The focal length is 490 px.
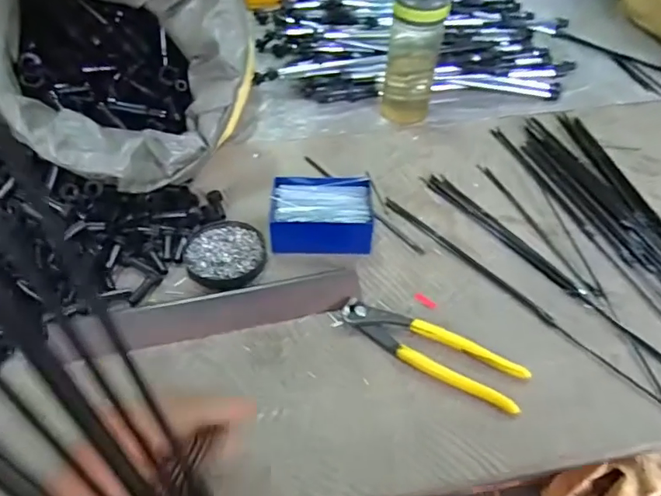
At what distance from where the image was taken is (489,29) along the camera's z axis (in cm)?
81.3

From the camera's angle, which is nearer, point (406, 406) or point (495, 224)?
point (406, 406)

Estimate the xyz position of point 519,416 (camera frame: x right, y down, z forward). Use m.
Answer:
(0.154, 0.137, 0.403)

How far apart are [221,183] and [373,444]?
0.368 metres

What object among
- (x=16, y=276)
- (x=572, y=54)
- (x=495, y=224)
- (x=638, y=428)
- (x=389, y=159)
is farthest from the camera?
(x=572, y=54)

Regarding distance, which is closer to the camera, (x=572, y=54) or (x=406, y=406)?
(x=406, y=406)

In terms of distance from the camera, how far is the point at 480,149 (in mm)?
688

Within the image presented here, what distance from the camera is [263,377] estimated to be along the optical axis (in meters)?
0.417

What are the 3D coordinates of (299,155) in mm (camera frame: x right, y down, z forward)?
(-43, -125, 667)

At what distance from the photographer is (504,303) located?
48.7 cm

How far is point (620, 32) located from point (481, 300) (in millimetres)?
815

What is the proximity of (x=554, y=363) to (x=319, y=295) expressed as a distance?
0.221 m

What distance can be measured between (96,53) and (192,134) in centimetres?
22.4

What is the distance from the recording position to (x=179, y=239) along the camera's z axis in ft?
1.731

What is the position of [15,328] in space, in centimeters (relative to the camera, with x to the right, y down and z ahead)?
(-28.5, 7.3, 43.4)

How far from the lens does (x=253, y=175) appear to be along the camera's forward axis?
0.629 m

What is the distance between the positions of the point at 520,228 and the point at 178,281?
0.391 m

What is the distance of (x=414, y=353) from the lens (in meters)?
0.436

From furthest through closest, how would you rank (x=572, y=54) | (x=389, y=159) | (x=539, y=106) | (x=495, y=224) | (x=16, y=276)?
1. (x=572, y=54)
2. (x=539, y=106)
3. (x=389, y=159)
4. (x=495, y=224)
5. (x=16, y=276)

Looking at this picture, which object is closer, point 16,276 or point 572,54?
point 16,276

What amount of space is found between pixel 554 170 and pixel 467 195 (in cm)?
13.3

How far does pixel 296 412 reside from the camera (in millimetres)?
398

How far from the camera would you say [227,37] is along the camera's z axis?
553 mm
